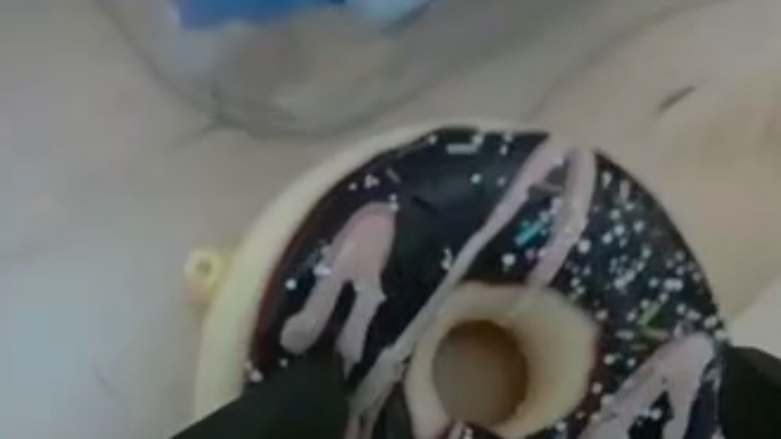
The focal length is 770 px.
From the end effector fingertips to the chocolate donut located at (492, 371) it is 0.4 in.
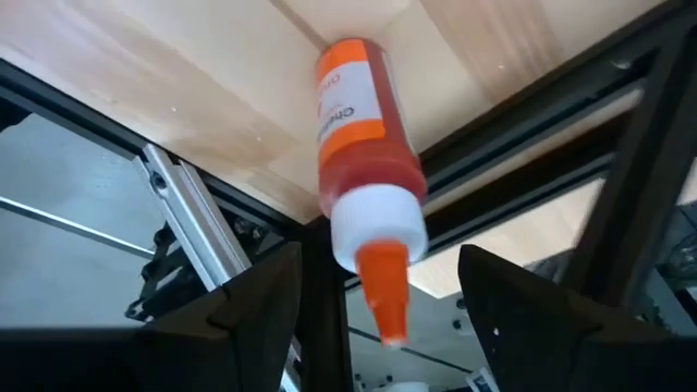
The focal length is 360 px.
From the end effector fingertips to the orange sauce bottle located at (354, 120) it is 1.8 in.
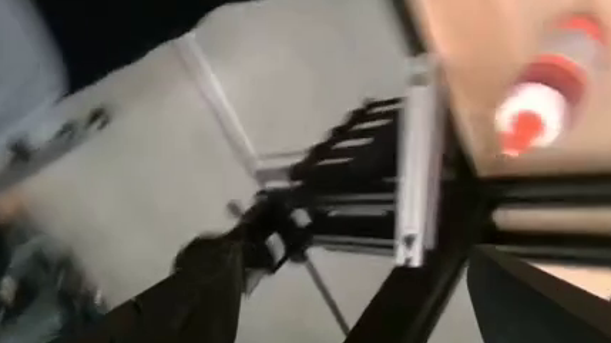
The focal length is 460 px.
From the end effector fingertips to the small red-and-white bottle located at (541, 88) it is 6.4 in.
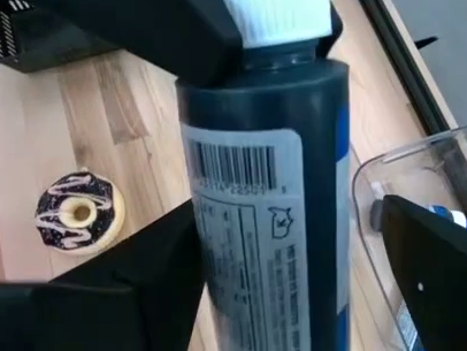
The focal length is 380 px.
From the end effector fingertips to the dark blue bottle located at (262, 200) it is 1.7 in.
